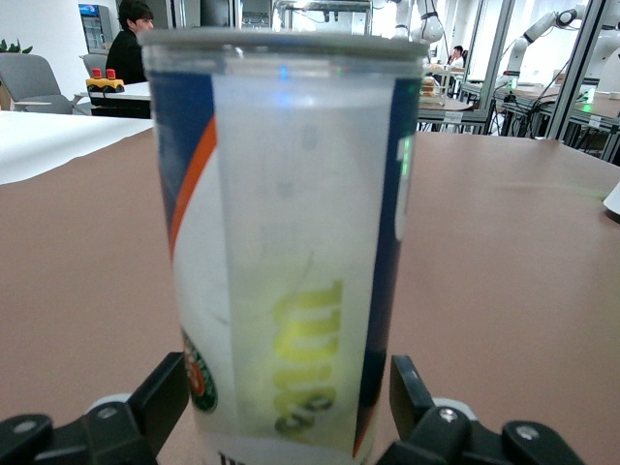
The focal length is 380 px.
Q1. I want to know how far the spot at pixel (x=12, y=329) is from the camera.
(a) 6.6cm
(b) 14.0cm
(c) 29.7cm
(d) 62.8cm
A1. c

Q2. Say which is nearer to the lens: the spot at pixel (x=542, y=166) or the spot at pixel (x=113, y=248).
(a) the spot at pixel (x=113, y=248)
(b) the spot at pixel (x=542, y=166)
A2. a

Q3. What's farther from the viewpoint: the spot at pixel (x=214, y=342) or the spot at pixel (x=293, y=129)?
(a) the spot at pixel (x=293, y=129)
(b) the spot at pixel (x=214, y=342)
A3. b

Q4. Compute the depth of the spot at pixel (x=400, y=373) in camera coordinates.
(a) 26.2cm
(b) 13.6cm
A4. b

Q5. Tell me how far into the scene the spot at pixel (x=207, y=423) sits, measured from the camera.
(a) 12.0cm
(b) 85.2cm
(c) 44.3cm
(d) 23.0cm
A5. a

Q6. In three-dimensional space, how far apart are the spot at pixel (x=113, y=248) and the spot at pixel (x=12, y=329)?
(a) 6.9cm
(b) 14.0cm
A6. b

